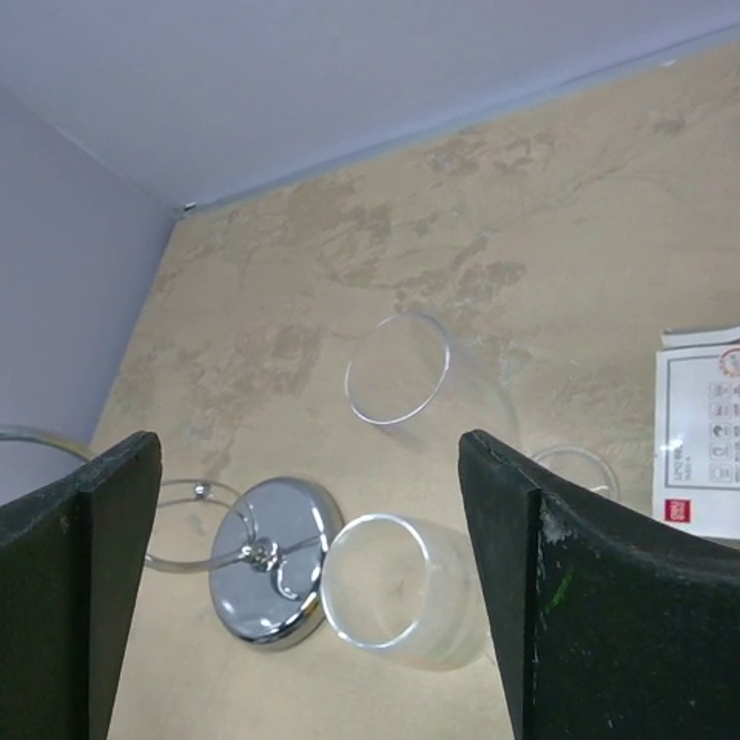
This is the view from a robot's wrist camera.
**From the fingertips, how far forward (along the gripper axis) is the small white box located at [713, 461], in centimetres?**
8.6 cm

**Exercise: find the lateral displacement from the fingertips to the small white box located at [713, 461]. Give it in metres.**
Right by 0.217 m

